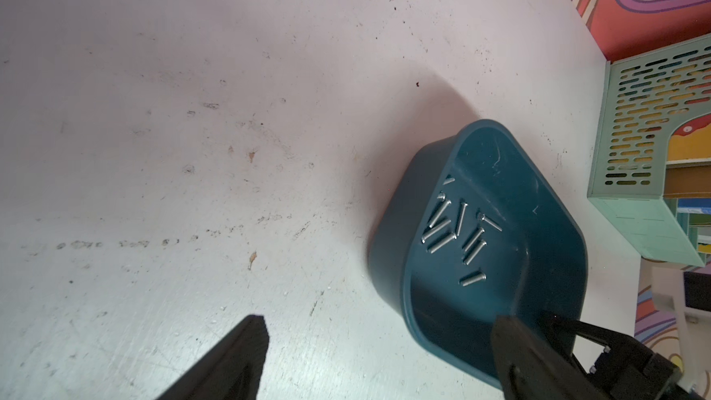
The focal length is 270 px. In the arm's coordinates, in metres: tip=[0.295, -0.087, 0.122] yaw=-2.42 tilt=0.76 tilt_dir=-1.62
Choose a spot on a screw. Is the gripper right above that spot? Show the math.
Screw: at (450, 237)
Going straight down, the gripper lands at: (289, 264)
Error right in the picture ~ 0.154 m
Error up in the picture ~ 0.006 m
Picture right, in the arm's axes = (cos(yaw), sin(yaw)) = (cos(-2.42), sin(-2.42)) = (-0.751, -0.661)
Picture up, in the arm's axes = (-sin(yaw), cos(yaw)) = (0.661, -0.751)
Move = error right * picture right + error up * picture up = 0.154 * (-0.751, -0.661) + 0.006 * (0.661, -0.751) = (-0.112, -0.106) m
New position = tip + move = (0.295, -0.087) + (-0.112, -0.106) = (0.183, -0.193) m
Length of the move = sqrt((-0.112)**2 + (-0.106)**2) = 0.154 m
Lined up (within 0.02 m)? 0.154 >= 0.02, so no
